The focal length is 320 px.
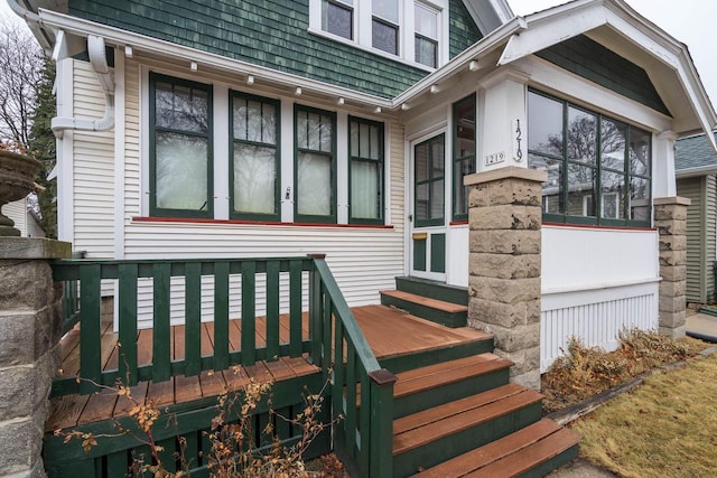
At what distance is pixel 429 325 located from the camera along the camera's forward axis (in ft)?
11.9

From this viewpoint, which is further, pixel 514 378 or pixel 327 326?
pixel 514 378

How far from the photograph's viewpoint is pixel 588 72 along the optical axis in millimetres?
3990

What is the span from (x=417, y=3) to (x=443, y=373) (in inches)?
222

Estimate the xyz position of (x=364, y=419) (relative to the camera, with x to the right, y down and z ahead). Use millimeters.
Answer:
(37, 1087, 1943)

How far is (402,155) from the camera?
4.93 metres

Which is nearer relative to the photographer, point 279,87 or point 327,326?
point 327,326

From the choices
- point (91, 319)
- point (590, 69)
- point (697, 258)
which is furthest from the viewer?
point (697, 258)

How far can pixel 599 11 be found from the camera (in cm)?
346

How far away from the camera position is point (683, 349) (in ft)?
14.9

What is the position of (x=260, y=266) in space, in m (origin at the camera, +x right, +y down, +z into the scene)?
(-0.71, 0.20, 2.35)

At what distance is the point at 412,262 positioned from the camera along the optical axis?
477 centimetres

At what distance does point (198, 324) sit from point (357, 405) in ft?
4.05

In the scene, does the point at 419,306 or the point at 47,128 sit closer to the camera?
the point at 419,306

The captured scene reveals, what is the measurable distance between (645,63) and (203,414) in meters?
6.52

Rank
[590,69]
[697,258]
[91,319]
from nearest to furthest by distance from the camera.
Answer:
[91,319] → [590,69] → [697,258]

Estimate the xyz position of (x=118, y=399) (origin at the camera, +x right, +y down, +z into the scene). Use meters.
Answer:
(-1.52, 1.02, 2.04)

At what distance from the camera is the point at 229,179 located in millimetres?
3791

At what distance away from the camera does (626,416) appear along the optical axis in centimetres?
308

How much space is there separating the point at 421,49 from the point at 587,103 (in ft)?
8.84

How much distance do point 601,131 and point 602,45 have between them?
1.04 metres

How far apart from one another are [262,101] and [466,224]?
290cm

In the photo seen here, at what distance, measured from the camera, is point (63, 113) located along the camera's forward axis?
3.22m
